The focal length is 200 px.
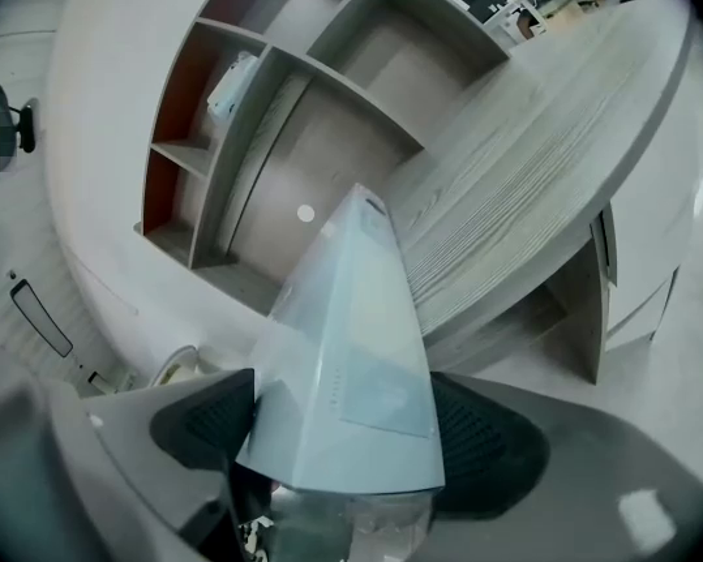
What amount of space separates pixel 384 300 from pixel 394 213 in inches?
7.07

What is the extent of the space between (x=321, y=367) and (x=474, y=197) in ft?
0.462

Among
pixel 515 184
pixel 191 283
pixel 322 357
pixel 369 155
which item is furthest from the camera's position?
pixel 191 283

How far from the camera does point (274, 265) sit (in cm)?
62.3

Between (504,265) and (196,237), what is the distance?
0.601 m

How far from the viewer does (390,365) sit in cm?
7.5

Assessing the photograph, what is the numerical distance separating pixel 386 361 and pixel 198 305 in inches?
41.31

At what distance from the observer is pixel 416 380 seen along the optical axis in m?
0.077

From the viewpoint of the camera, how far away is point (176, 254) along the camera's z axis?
0.486 m

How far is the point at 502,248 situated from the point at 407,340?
64 mm

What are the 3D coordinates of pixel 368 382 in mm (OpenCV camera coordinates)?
(6, 36, 65)

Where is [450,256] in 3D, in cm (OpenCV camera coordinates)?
(6.0, -1.5, 11.2)

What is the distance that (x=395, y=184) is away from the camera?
323 mm

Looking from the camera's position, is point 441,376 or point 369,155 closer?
point 441,376

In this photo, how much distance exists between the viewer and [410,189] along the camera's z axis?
243 millimetres

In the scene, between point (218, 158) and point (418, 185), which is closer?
point (418, 185)

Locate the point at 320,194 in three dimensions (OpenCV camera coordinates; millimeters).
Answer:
(-79, -222, 479)

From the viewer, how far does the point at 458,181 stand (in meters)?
0.147

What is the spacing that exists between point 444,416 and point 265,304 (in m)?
0.624

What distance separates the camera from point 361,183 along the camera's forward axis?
456mm

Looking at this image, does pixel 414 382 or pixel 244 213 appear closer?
pixel 414 382

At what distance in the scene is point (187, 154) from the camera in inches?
13.39

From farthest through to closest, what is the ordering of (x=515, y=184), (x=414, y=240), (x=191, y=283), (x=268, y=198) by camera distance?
(x=191, y=283)
(x=268, y=198)
(x=414, y=240)
(x=515, y=184)
